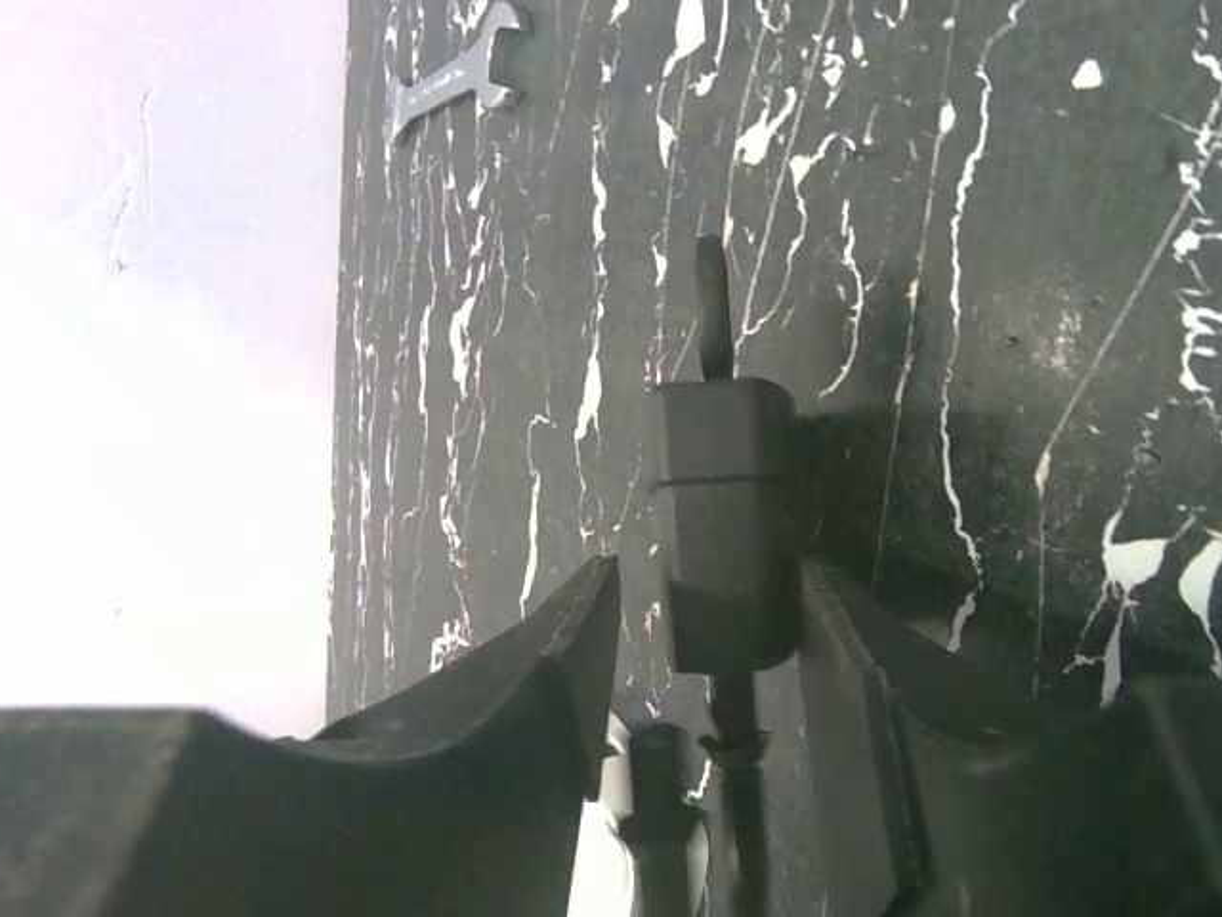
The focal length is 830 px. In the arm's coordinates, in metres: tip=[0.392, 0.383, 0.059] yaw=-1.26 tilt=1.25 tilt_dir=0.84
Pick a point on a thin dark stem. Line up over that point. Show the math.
Thin dark stem: pixel (734, 734)
Where the gripper would land: (835, 560)
Offset right in the picture ≈ 0.009 m, ignoring height (the point only appears left of the landing spot because of the viewpoint)
Offset up in the picture ≈ -0.029 m
Picture right, in the arm's axes = (cos(yaw), sin(yaw)) = (cos(-1.26), sin(-1.26)) = (0.306, -0.952)
Picture up, in the arm's axes = (-sin(yaw), cos(yaw)) = (0.952, 0.306)
Move = offset right × picture right + offset up × picture up = 0.009 × (0.306, -0.952) + (-0.029) × (0.952, 0.306) = (-0.025, -0.017) m
Target = tip + move = (0.392, 0.383) + (-0.025, -0.017) = (0.367, 0.366) m
Length of the move = √((-0.025)² + (-0.017)²) = 0.030 m
Lined up already (within 0.02 m)? 0.030 ≥ 0.02, so no
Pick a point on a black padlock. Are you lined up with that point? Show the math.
Black padlock: pixel (726, 518)
Where the gripper would land: (835, 560)
Offset right in the picture ≈ 0.014 m, ignoring height (the point only appears left of the landing spot because of the viewpoint)
Offset up in the picture ≈ 0.008 m
Picture right, in the arm's axes = (cos(yaw), sin(yaw)) = (cos(-1.26), sin(-1.26)) = (0.306, -0.952)
Picture up, in the arm's axes = (-sin(yaw), cos(yaw)) = (0.952, 0.306)
Move = offset right × picture right + offset up × picture up = 0.014 × (0.306, -0.952) + 0.008 × (0.952, 0.306) = (0.012, -0.011) m
Target = tip + move = (0.392, 0.383) + (0.012, -0.011) = (0.404, 0.372) m
Length of the move = √(0.012² + (-0.011)²) = 0.016 m
Lined up (within 0.02 m)? 0.016 < 0.02, so yes
